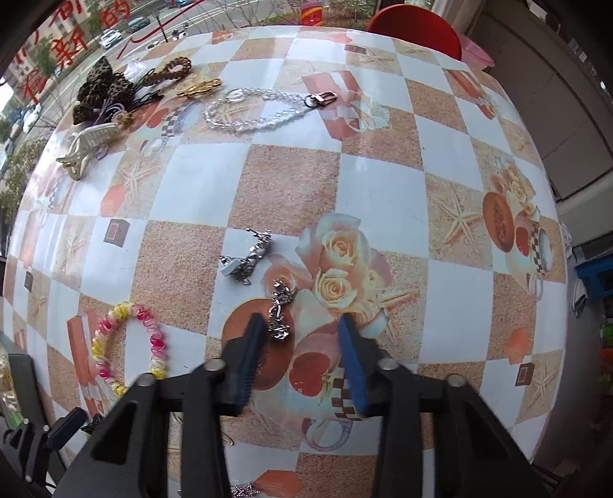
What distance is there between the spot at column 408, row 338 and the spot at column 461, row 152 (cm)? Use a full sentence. The straight-line distance between the spot at column 408, row 338 and the spot at column 461, row 152 is 16.2 centimetres.
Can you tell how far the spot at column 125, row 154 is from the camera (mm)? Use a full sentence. The range from the camera to the spot at column 125, row 154 is 155 millimetres.
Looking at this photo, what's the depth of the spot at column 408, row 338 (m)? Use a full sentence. The distance between the lens and the spot at column 408, row 338 is 0.125 metres.
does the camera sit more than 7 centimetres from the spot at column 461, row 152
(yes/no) yes
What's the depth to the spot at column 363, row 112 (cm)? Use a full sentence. The camera sees the spot at column 363, row 112 at a depth of 16.0 centimetres.
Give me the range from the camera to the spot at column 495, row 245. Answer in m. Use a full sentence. The estimated depth of the spot at column 495, row 245 from the camera is 0.136 metres.
